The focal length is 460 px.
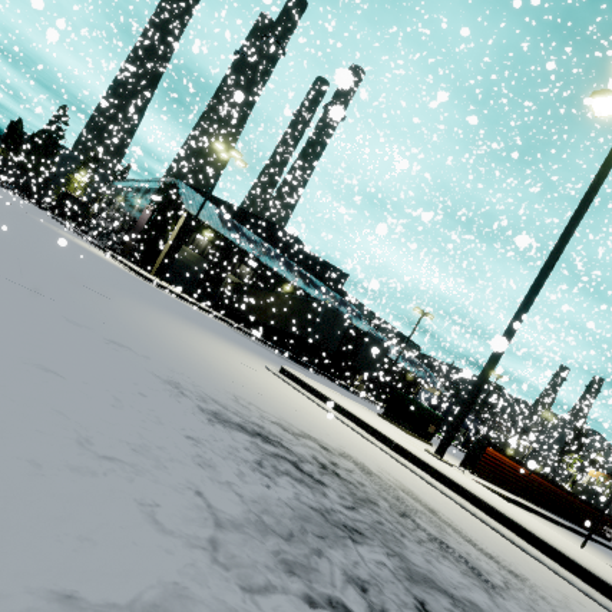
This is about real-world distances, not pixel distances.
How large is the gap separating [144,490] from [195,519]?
0.85ft

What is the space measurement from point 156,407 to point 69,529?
6.22 feet

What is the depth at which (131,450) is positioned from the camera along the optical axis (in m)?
2.26

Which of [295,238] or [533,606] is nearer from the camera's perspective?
[533,606]

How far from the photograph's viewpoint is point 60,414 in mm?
2214

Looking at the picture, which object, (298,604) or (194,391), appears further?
(194,391)

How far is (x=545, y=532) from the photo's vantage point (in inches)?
295

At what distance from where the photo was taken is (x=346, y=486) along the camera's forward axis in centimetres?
404

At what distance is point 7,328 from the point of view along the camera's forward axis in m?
3.16

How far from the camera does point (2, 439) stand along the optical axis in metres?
1.71

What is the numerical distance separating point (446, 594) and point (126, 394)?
2502 mm

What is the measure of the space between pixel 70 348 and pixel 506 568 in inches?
180

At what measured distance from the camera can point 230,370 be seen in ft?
25.4

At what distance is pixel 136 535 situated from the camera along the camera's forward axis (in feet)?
5.09

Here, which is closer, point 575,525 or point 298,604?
point 298,604

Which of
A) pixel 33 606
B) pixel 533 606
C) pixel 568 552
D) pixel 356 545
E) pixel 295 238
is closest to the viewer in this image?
pixel 33 606

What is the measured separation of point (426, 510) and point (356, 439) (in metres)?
3.05

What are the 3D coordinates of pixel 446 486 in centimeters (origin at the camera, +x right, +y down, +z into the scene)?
(242, 315, 766)

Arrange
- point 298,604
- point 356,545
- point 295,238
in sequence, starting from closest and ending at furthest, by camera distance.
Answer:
point 298,604, point 356,545, point 295,238

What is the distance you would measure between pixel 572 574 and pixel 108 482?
664cm

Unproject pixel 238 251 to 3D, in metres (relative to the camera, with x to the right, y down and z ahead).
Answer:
(-6.39, -4.79, 43.71)

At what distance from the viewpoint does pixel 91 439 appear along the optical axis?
213cm

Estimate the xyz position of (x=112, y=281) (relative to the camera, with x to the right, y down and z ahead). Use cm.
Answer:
(-533, -59, 1261)
